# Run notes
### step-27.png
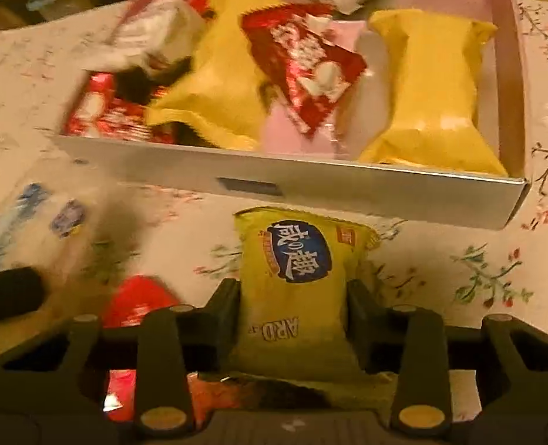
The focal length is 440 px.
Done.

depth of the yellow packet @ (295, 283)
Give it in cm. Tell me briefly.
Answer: Looks like 12.8 cm.
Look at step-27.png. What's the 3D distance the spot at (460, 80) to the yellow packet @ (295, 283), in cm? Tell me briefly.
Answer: Around 12.0 cm, point to point.
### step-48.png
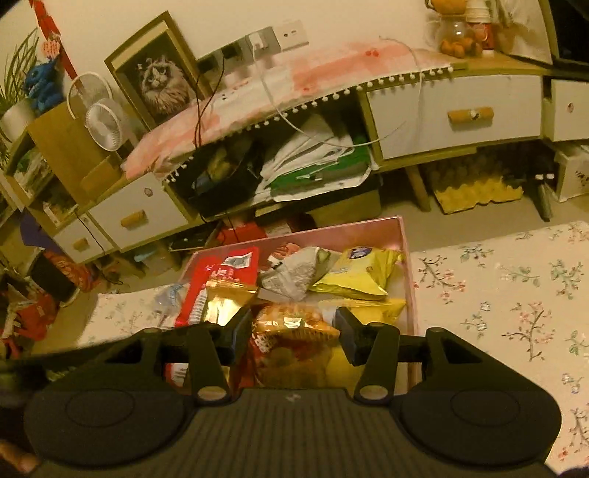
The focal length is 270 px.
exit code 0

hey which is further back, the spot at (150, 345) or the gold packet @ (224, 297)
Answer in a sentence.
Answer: It would be the gold packet @ (224, 297).
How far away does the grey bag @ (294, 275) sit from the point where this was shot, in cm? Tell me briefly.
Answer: 23.6 cm.
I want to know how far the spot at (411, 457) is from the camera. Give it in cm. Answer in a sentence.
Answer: I'd say 3.5 cm.
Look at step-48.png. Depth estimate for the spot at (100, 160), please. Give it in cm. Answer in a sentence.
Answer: It's about 74.4 cm away.
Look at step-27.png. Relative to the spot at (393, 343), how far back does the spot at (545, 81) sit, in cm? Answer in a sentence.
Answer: I'd say 11.8 cm.
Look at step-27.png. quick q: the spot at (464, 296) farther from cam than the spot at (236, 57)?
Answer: No.
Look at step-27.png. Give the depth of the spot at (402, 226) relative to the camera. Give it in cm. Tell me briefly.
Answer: Estimated at 20.1 cm.
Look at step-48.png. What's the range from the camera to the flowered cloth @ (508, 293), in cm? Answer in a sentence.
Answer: I'd estimate 18.3 cm.
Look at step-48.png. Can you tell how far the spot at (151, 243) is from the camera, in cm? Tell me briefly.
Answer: Maybe 89.5 cm.
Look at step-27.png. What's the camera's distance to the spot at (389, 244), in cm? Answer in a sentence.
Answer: That's 19.9 cm.
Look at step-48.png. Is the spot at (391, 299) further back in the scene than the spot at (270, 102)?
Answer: No.
